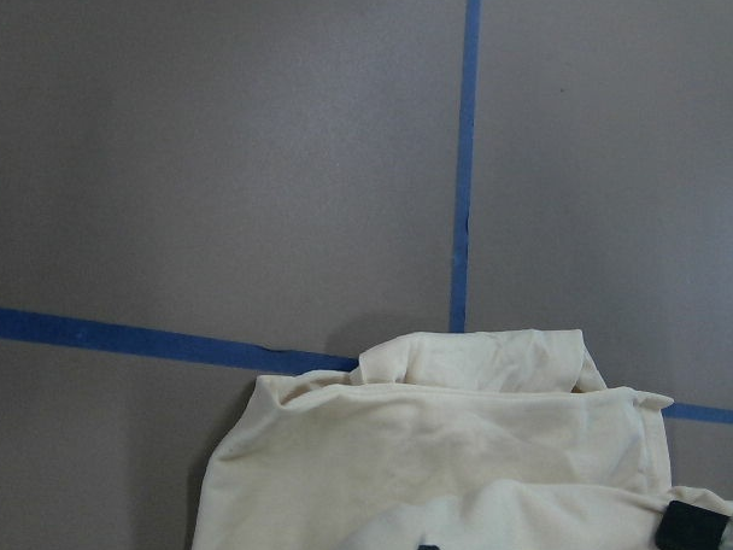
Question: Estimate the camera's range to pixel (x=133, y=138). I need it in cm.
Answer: 21.6

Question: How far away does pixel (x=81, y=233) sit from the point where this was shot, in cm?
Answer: 20.2

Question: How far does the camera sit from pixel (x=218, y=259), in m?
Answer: 0.225

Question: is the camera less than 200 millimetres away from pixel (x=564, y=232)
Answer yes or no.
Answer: No.

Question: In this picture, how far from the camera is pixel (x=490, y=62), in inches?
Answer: 12.6

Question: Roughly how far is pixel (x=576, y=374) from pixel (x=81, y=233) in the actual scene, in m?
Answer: 0.248

